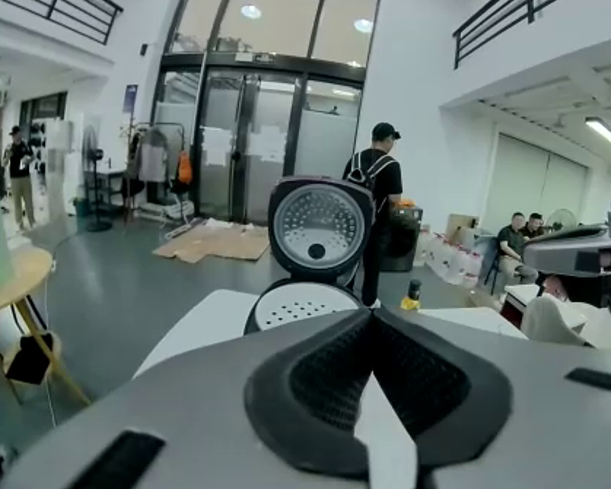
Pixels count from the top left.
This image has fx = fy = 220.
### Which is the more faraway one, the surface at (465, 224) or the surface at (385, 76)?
the surface at (465, 224)

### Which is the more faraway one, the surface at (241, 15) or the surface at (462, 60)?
the surface at (241, 15)

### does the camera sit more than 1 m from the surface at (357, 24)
yes

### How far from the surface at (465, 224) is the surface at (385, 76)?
approx. 2.71 m

